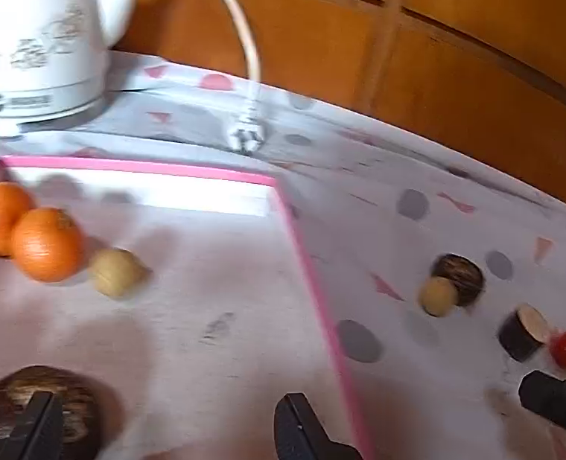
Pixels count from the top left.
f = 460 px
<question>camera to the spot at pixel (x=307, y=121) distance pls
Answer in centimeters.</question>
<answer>about 48 cm</answer>
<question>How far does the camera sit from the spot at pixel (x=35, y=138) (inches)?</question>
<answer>about 13 in</answer>
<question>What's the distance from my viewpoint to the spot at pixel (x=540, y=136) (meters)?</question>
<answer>about 0.52 m</answer>
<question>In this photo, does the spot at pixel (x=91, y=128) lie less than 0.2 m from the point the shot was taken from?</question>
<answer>no</answer>
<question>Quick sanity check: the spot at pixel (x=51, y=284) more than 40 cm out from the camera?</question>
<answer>no</answer>
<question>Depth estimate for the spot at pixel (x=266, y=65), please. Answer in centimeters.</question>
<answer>about 49 cm</answer>
